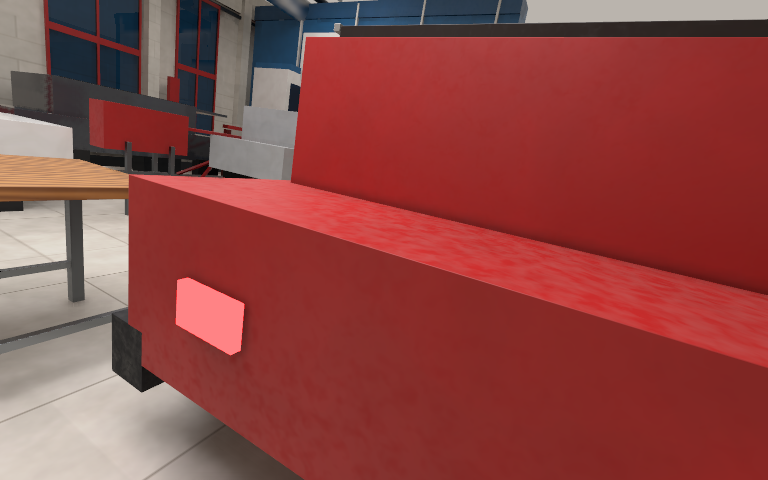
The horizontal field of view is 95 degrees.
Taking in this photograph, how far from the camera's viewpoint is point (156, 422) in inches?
54.38

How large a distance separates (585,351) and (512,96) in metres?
0.821

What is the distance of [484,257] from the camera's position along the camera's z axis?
74.6 cm

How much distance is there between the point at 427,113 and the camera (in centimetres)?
119.8

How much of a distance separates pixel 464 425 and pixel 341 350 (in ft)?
0.902

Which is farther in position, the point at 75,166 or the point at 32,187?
the point at 75,166

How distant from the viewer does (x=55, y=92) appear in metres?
5.298

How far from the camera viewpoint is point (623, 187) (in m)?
0.967

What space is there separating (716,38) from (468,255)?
0.817 meters

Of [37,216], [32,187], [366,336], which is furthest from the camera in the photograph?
[37,216]

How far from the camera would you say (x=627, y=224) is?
38.30 inches

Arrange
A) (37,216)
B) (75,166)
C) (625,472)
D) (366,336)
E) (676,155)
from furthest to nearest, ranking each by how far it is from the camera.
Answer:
1. (37,216)
2. (75,166)
3. (676,155)
4. (366,336)
5. (625,472)

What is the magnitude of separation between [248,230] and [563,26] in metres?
1.106

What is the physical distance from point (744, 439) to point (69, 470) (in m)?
1.714

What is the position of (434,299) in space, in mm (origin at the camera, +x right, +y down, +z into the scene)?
(89, 105, 621)

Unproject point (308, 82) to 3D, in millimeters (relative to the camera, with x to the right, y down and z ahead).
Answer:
(-304, -634, 1411)

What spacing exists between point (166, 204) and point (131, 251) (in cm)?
24.7

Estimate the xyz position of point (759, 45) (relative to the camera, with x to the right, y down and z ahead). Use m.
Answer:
(0.870, -0.451, 0.812)

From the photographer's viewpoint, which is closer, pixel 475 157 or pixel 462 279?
pixel 462 279

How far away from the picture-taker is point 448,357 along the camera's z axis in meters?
0.622

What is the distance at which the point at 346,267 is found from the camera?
701 mm

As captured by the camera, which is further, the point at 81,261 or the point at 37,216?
the point at 37,216

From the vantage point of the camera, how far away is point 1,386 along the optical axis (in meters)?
1.426
